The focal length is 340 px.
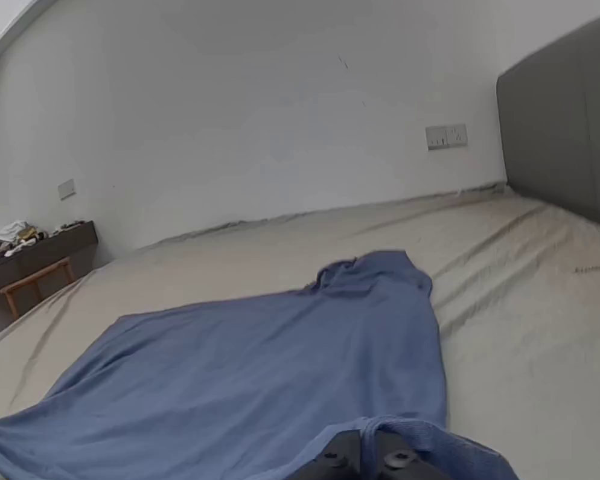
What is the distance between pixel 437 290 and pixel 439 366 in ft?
0.69

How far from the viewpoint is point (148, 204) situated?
179.3 cm

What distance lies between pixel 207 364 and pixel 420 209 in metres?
0.92

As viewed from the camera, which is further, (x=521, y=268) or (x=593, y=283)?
(x=521, y=268)

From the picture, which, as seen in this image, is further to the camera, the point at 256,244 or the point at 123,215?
the point at 123,215

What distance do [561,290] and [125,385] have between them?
64.3cm

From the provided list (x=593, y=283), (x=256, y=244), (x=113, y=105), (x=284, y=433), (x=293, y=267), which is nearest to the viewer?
(x=284, y=433)

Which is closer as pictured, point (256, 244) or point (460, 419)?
point (460, 419)

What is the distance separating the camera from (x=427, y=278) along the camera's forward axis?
21.11 inches

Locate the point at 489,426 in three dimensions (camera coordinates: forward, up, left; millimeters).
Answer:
(220, -152, -151)

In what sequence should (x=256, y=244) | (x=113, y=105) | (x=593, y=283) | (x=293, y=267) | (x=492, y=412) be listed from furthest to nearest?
(x=113, y=105)
(x=256, y=244)
(x=293, y=267)
(x=593, y=283)
(x=492, y=412)

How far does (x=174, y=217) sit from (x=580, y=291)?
1774mm

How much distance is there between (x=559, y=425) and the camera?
0.624ft

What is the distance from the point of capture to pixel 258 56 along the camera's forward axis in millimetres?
1467

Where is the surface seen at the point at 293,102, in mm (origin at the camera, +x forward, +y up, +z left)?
(1482, 614, 48)

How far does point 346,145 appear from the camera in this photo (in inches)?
58.00

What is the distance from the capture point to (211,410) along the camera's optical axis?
0.33 m

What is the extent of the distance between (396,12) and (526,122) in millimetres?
767

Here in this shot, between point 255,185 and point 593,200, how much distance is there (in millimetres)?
1362

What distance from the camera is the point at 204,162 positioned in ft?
5.42

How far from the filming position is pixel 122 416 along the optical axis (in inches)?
13.78

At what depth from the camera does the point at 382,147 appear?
4.707 feet

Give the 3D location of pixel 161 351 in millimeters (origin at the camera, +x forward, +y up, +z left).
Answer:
(516, -170, 232)
